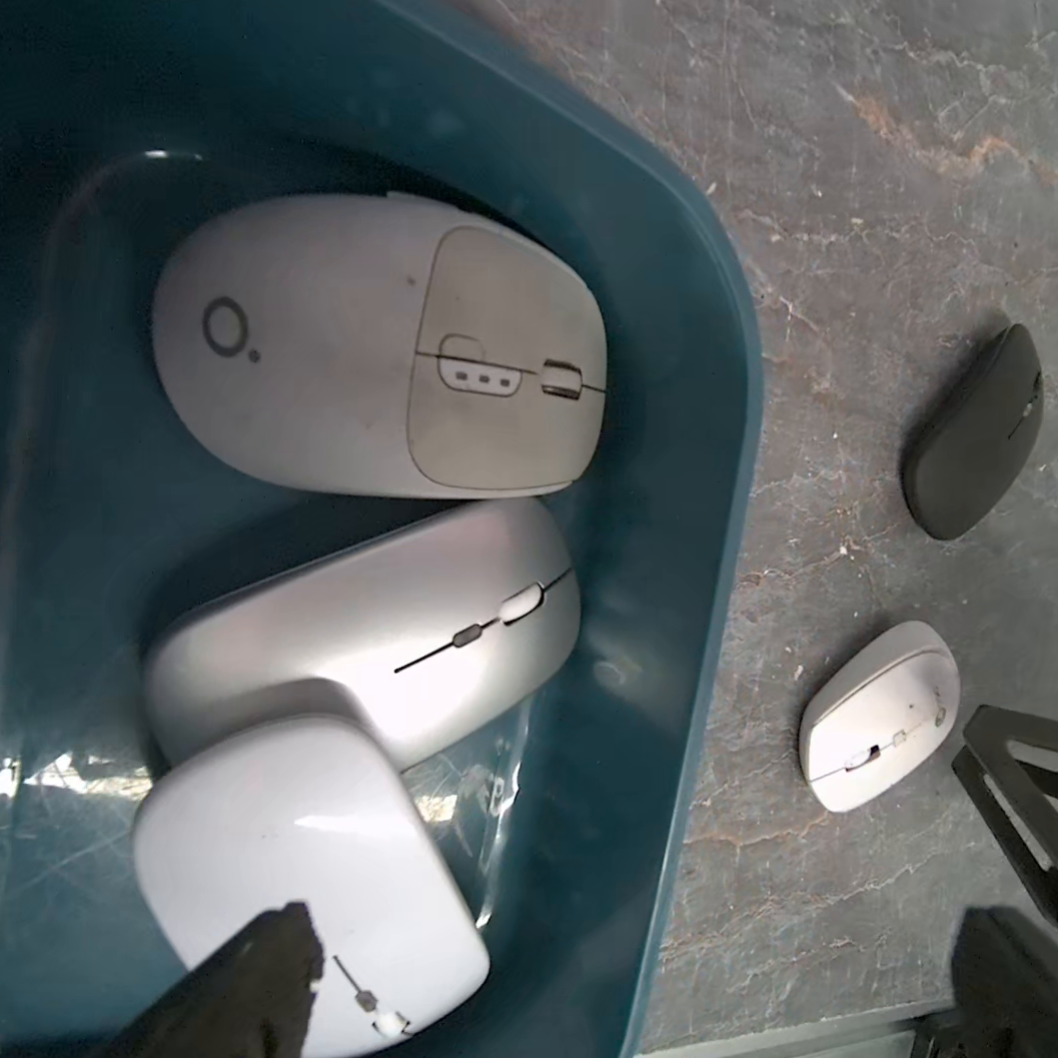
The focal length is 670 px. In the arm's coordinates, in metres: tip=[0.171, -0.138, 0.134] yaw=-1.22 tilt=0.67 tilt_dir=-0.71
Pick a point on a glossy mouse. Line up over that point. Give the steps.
Glossy mouse: at (296, 854)
Where the gripper would land: (412, 732)
Error right in the picture ≈ -0.030 m
Error up in the picture ≈ -0.020 m
Picture right, in the arm's axes = (cos(yaw), sin(yaw)) = (cos(-1.22), sin(-1.22)) = (0.344, -0.939)
Picture up, in the arm's axes = (-sin(yaw), cos(yaw)) = (0.939, 0.344)
Move = error right × picture right + error up × picture up = -0.030 × (0.344, -0.939) + (-0.020) × (0.939, 0.344) = (-0.029, 0.021) m
Goal = tip + move = (0.171, -0.138) + (-0.029, 0.021) = (0.142, -0.117) m
Length of the move = √((-0.029)² + 0.021²) = 0.036 m
Lined up before the move (within 0.02 m)? 0.036 ≥ 0.02, so no
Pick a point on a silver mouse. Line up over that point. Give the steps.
Silver mouse: at (371, 634)
Where the gripper would land: (412, 732)
Error right in the picture ≈ -0.009 m
Error up in the picture ≈ 0.027 m
Picture right, in the arm's axes = (cos(yaw), sin(yaw)) = (cos(-1.22), sin(-1.22)) = (0.344, -0.939)
Picture up, in the arm's axes = (-sin(yaw), cos(yaw)) = (0.939, 0.344)
Move = error right × picture right + error up × picture up = -0.009 × (0.344, -0.939) + 0.027 × (0.939, 0.344) = (0.022, 0.018) m
Goal = tip + move = (0.171, -0.138) + (0.022, 0.018) = (0.193, -0.120) m
Length of the move = √(0.022² + 0.018²) = 0.028 m
Lined up before the move (within 0.02 m)? 0.028 ≥ 0.02, so no
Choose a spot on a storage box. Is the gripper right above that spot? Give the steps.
Storage box: at (702, 574)
Where the gripper would land: (412, 732)
Error right in the picture ≈ 0.068 m
Error up in the picture ≈ 0.037 m
Picture right, in the arm's axes = (cos(yaw), sin(yaw)) = (cos(-1.22), sin(-1.22)) = (0.344, -0.939)
Picture up, in the arm's axes = (-sin(yaw), cos(yaw)) = (0.939, 0.344)
Move = error right × picture right + error up × picture up = 0.068 × (0.344, -0.939) + 0.037 × (0.939, 0.344) = (0.058, -0.051) m
Goal = tip + move = (0.171, -0.138) + (0.058, -0.051) = (0.229, -0.189) m
Length of the move = √(0.058² + (-0.051)²) = 0.077 m
Lined up (within 0.02 m)? 0.077 ≥ 0.02, so no
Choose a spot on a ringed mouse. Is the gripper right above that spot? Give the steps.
Ringed mouse: at (371, 343)
Where the gripper would land: (412, 732)
Error right in the picture ≈ -0.009 m
Error up in the picture ≈ 0.087 m
Picture right, in the arm's axes = (cos(yaw), sin(yaw)) = (cos(-1.22), sin(-1.22)) = (0.344, -0.939)
Picture up, in the arm's axes = (-sin(yaw), cos(yaw)) = (0.939, 0.344)
Move = error right × picture right + error up × picture up = -0.009 × (0.344, -0.939) + 0.087 × (0.939, 0.344) = (0.079, 0.038) m
Goal = tip + move = (0.171, -0.138) + (0.079, 0.038) = (0.250, -0.100) m
Length of the move = √(0.079² + 0.038²) = 0.088 m
Lined up (within 0.02 m)? 0.088 ≥ 0.02, so no
